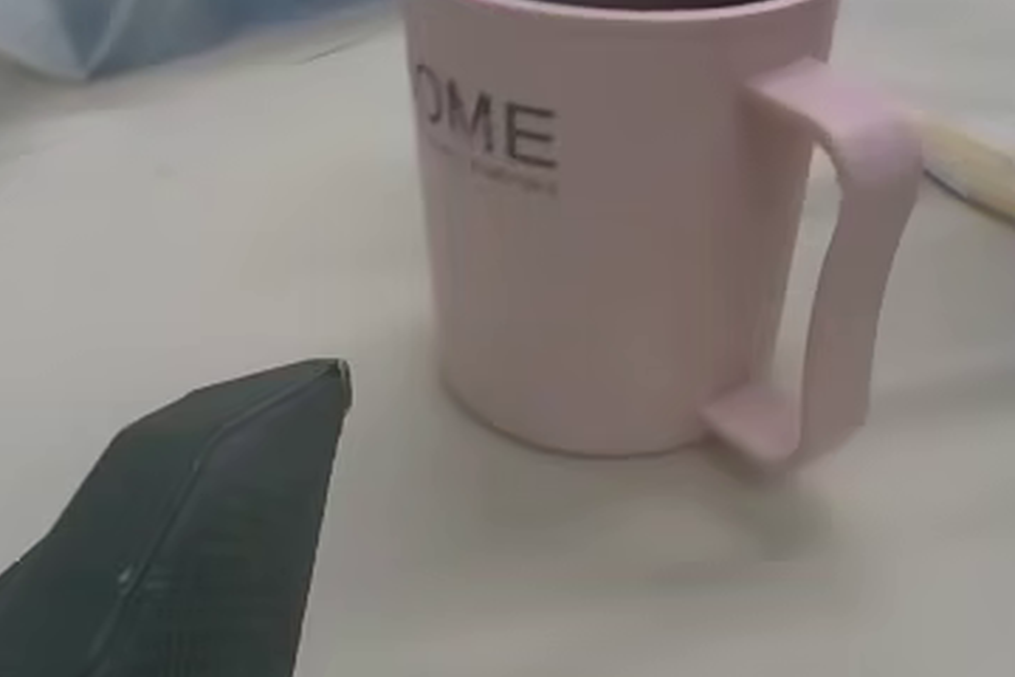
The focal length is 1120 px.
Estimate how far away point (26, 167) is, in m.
0.296
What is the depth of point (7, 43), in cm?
33.0
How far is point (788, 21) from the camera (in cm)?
17.5
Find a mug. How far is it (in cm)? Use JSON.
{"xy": [630, 97], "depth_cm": 17.3}
